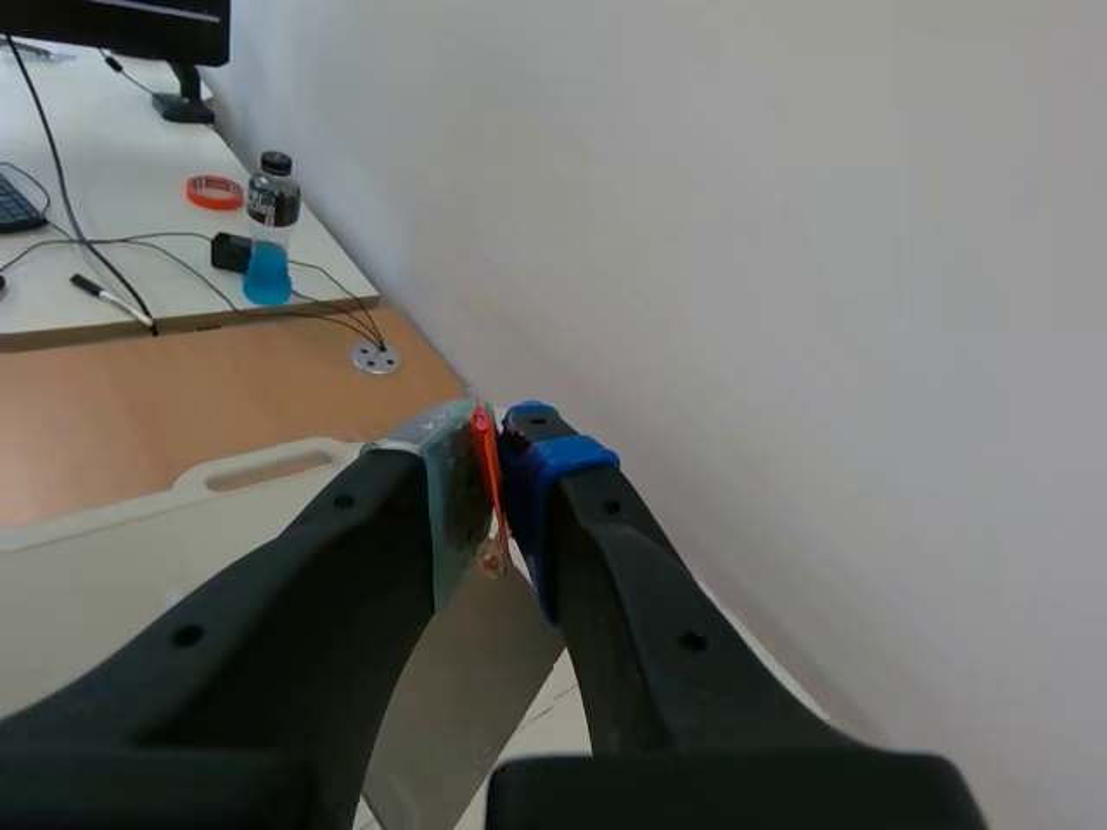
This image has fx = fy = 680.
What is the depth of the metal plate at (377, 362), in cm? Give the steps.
Actual size ~ 7.6 cm
Opposite edges: (351, 354), (402, 363)
Apparent size = sqrt((402 - 351)**2 + (363 - 354)**2) = 52 px
Depth = focal length * actual size / apparent size = 680 * 7.6 / 52 = 99.4 cm
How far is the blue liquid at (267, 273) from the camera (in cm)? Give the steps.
Actual size ~ 9.2 cm
Opposite edges: (267, 242), (267, 305)
Apparent size = 305 - 242 = 63 px
Depth = focal length * actual size / apparent size = 680 * 9.2 / 63 = 99.3 cm
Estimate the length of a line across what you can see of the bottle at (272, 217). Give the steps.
Actual size ~ 22.6 cm
Opposite edges: (269, 305), (275, 153)
Apparent size = sqrt((275 - 269)**2 + (305 - 153)**2) = 152 px
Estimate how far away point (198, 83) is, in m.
1.41
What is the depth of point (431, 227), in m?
1.01
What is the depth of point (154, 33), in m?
1.13
